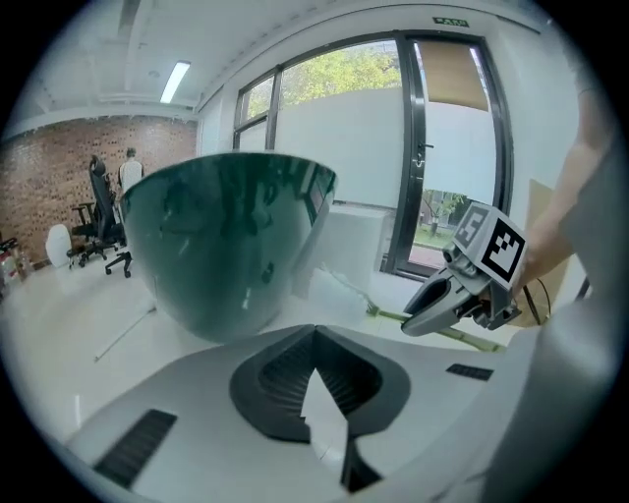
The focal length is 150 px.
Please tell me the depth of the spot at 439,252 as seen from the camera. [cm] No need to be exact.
150 centimeters.
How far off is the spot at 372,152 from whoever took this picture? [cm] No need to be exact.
139 centimeters.
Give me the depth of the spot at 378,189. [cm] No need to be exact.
146 centimeters.
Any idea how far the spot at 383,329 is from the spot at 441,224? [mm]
1382 millimeters.
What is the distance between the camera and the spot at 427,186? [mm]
1277 millimeters.
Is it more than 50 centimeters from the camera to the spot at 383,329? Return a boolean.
True
